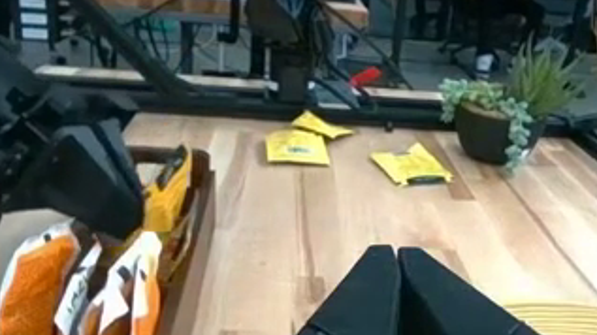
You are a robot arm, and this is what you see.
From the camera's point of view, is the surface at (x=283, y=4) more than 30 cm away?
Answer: Yes.
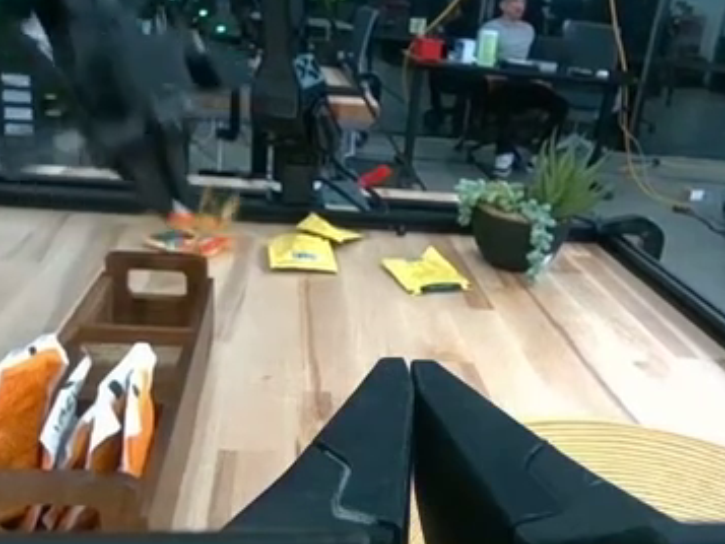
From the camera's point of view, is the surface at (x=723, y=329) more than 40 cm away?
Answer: Yes.
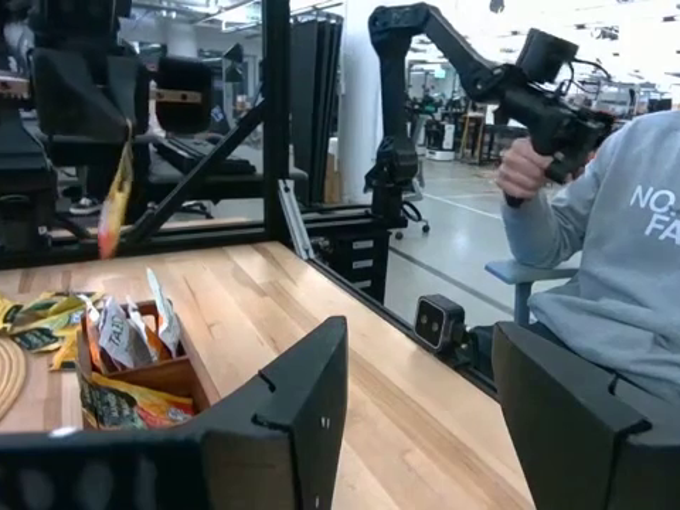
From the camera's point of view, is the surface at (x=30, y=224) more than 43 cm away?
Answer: Yes.
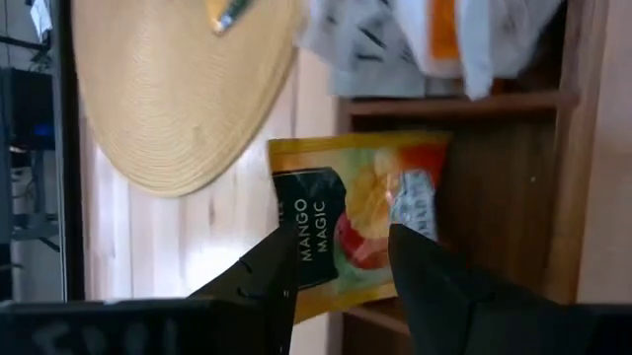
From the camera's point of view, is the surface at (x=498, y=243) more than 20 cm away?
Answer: No.
